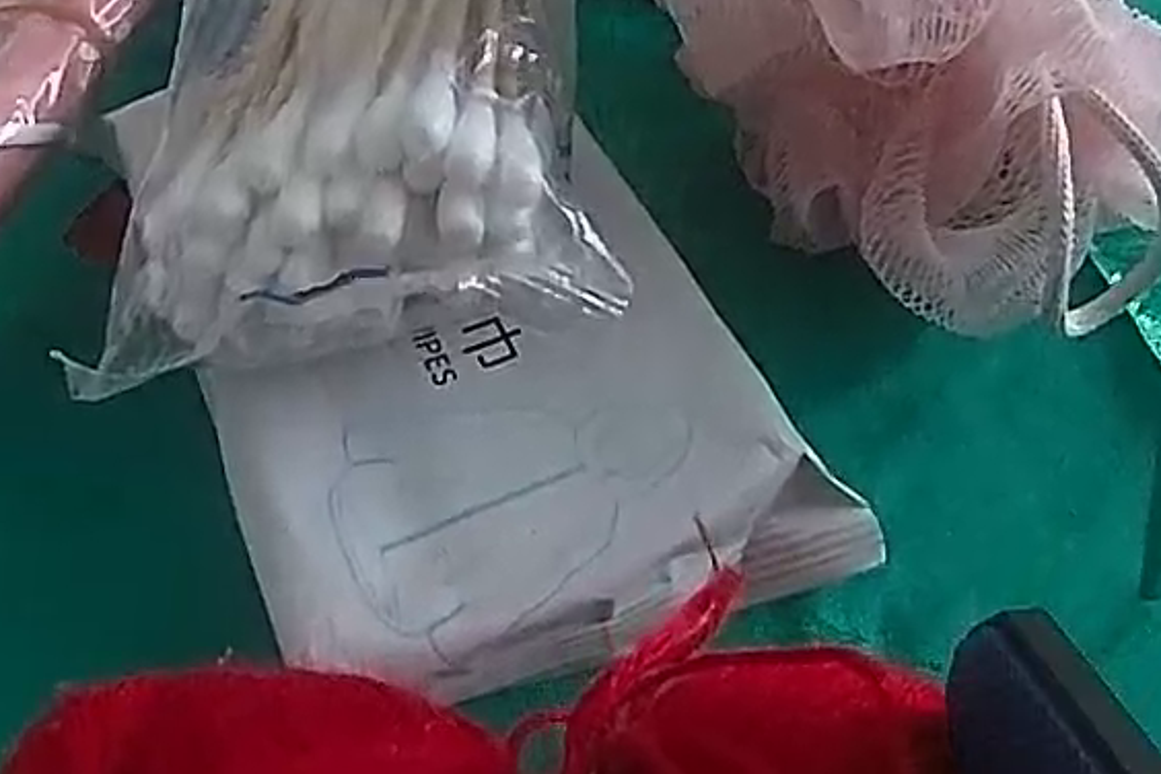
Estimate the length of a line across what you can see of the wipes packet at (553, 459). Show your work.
Actual size ≈ 7.4 cm
Opposite edges: (274, 633), (738, 344)
Size in the image = sqrt((738 - 274)^2 + (633 - 344)^2) = 547 px
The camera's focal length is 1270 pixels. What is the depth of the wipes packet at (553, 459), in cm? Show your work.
Depth = focal length * actual size / size in the image = 1270 * 7.4 / 547 = 17.2 cm
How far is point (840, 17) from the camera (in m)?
0.15
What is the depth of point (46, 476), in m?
0.20
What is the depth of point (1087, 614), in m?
0.15
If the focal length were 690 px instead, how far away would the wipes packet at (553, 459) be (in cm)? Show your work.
Depth = focal length * actual size / size in the image = 690 * 7.4 / 547 = 9.3 cm
